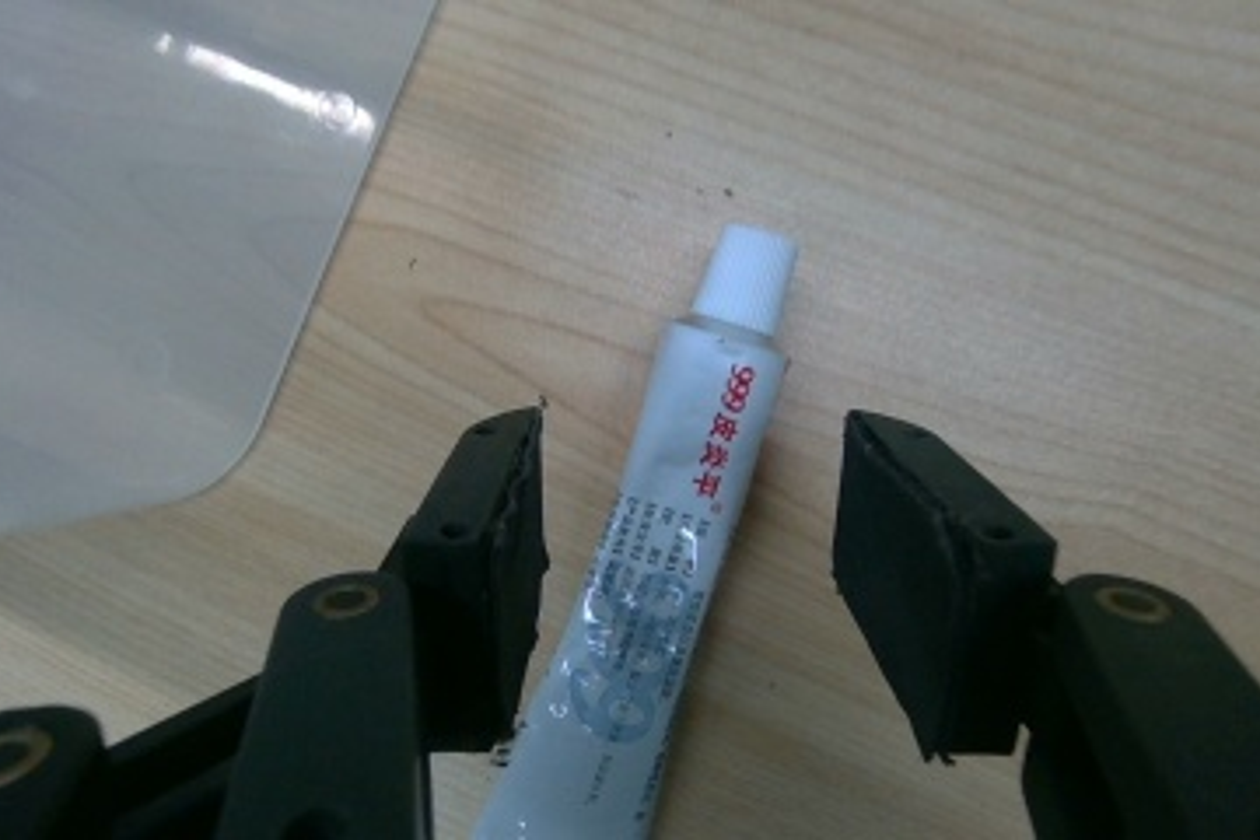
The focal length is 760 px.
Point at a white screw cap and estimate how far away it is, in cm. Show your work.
Location: (750, 267)
Edge pixels: (734, 322), (762, 232)
Size in pixels = √((762 − 734)² + (322 − 232)²) = 94 px
Physical size ≈ 1.6 cm
Distance from the camera = focal length × physical size ÷ size in pixels = 760 × 1.6 ÷ 94 = 12.9 cm
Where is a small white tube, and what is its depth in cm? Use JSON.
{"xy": [575, 792], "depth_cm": 12.1}
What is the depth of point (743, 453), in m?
0.124
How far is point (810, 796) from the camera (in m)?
0.141
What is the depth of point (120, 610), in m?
0.155
